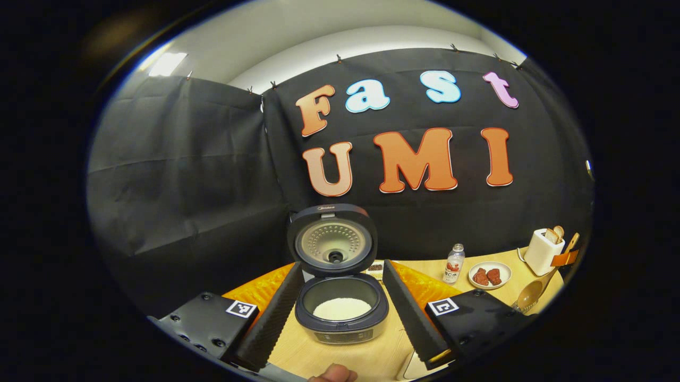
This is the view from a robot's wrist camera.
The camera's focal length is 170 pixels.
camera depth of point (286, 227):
105.5 centimeters
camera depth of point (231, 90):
80.4 centimeters
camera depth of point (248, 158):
90.8 centimeters
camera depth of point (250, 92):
97.5 centimeters
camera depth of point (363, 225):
38.8 centimeters
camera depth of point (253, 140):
96.5 centimeters
